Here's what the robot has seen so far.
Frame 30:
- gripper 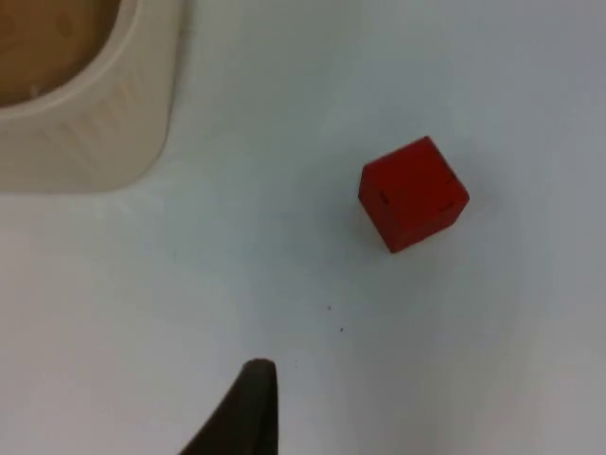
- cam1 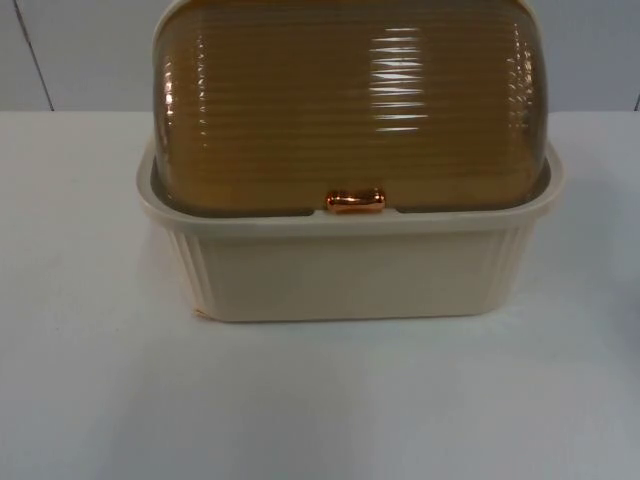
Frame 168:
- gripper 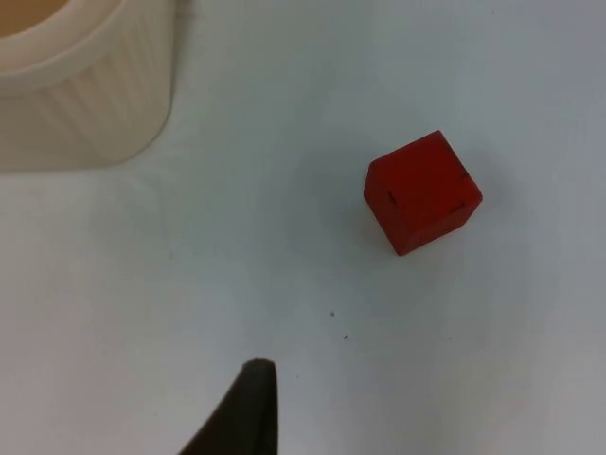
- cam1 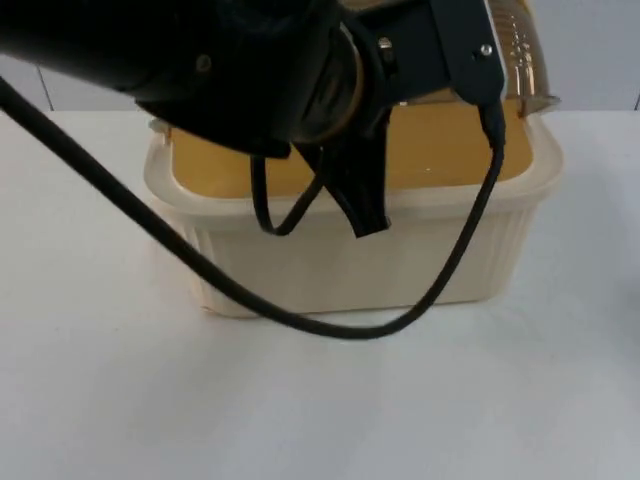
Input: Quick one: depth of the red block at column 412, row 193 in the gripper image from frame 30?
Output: Looking through the camera, the red block at column 412, row 193 in the gripper image from frame 30 is about 0.358 m away.
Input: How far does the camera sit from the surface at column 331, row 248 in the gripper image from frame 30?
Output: The camera sees the surface at column 331, row 248 in the gripper image from frame 30 at a depth of 0.402 m.
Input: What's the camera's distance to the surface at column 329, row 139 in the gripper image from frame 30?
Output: The camera's distance to the surface at column 329, row 139 in the gripper image from frame 30 comes out to 0.432 m.
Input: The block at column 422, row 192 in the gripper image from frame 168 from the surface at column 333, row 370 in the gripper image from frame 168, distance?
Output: The segment joining the block at column 422, row 192 in the gripper image from frame 168 and the surface at column 333, row 370 in the gripper image from frame 168 has a length of 0.121 m.
